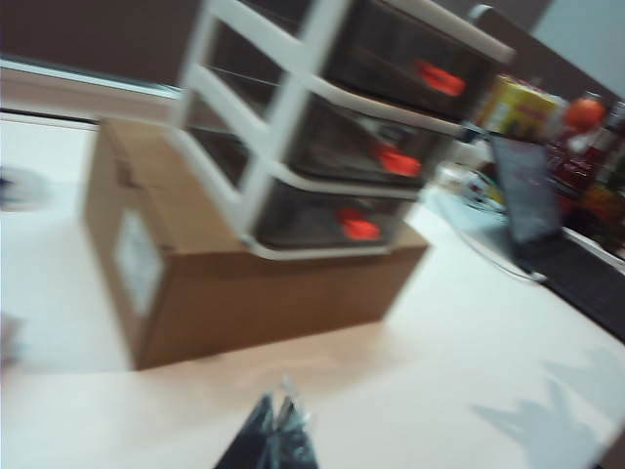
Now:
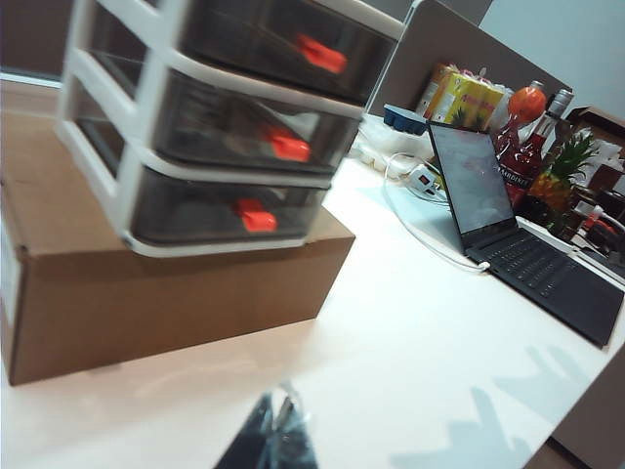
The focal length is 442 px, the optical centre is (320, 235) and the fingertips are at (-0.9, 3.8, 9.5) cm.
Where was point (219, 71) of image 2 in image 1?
[352, 95]
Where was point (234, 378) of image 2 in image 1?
[316, 374]
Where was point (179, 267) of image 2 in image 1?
[284, 269]
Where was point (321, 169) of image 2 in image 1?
[411, 181]
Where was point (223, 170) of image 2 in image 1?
[336, 182]
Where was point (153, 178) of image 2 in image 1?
[280, 188]
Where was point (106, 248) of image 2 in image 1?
[232, 250]
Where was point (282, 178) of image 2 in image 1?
[382, 190]
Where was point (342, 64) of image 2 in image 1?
[461, 89]
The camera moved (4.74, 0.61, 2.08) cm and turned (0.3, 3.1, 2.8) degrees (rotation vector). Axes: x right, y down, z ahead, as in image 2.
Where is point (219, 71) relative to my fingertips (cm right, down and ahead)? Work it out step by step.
Same point in image 1: (352, 95)
Lens distortion: small
Corrected for the turn = (352, 95) rotated by (-0.3, -3.1, -2.8) degrees = (321, 97)
Disparity in x = 321 - 219 = 102 px
Pixels from centre = 321 - 320 = 1 px
Depth = (focal length · move right - pixels from centre · move ahead) / disparity = (442 · 4.74 - 1 · 2.08) / 102 = (2095.08 - 2.08) / 102 = 2093 / 102 = 20.5 cm
Right of the camera = (x - centre x) · depth / focal length = (219 - 320) · 20.5 / 442 = -4.7 cm
Down from the camera = (y - centre y) · depth / focal length = (71 - 235) · 20.5 / 442 = -7.6 cm
Offset = (right, down, depth) - fingertips = (-4.7, -7.6, 20.5) - (-0.9, 3.8, 9.5) = (-3.8, -11.4, 11.0) cm
Between the fingers? no
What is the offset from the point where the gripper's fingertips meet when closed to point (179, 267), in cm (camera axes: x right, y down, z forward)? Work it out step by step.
Same point in image 1: (284, 269)
Lens distortion: small
Corrected for the turn = (284, 269) rotated by (-0.3, -3.1, -2.8) degrees = (262, 274)
Disparity in x = 262 - 179 = 83 px
Pixels from centre = 262 - 320 = -58 px
Depth = (focal length · move right - pixels from centre · move ahead) / disparity = (442 · 4.74 - (-58) · 2.08) / 83 = (2095.08 - (-120.64)) / 83 = 2215.72 / 83 = 26.7 cm
Right of the camera = (x - centre x) · depth / focal length = (179 - 320) · 26.7 / 442 = -8.5 cm
Down from the camera = (y - centre y) · depth / focal length = (267 - 235) · 26.7 / 442 = 1.9 cm
Offset = (right, down, depth) - fingertips = (-8.5, 1.9, 26.7) - (-0.9, 3.8, 9.5) = (-7.6, -1.9, 17.2) cm
Between the fingers? no
